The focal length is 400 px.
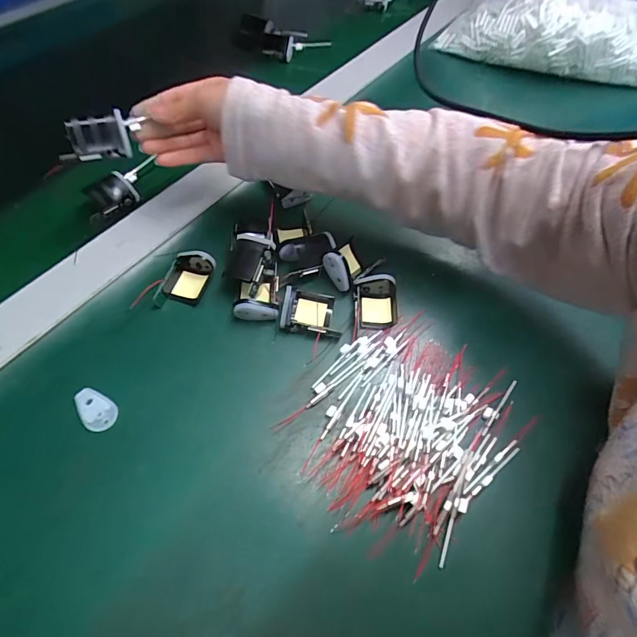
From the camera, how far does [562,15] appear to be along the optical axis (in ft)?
1.711

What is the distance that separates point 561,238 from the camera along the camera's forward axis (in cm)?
28.2

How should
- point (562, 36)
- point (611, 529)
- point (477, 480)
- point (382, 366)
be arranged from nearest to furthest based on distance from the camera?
point (611, 529), point (477, 480), point (382, 366), point (562, 36)

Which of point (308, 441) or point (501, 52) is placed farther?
point (501, 52)

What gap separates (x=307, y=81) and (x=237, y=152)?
430 mm

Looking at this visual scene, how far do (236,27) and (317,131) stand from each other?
40.2cm

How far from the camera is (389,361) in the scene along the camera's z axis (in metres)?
0.326

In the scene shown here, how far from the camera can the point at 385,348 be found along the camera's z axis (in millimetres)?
331

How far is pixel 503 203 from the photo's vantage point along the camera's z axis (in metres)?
0.302

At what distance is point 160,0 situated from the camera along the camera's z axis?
74.8 centimetres

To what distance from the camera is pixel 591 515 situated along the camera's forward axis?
0.811 feet

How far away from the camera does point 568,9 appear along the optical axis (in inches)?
20.47

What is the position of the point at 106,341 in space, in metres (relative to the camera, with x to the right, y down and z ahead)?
(-0.170, 0.018, 0.318)

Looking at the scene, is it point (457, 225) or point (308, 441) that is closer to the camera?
point (308, 441)

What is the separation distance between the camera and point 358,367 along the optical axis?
323 millimetres

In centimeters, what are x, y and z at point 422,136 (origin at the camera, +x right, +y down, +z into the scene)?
(7.7, -13.4, 29.6)

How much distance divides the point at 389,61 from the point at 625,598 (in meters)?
0.734

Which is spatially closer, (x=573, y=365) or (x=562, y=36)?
(x=573, y=365)

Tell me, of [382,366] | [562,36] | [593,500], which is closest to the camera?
[593,500]

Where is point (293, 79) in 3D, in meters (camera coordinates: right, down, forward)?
(-0.041, -0.387, 0.646)

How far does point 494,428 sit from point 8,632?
1.085 feet

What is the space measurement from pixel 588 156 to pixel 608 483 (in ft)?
0.663
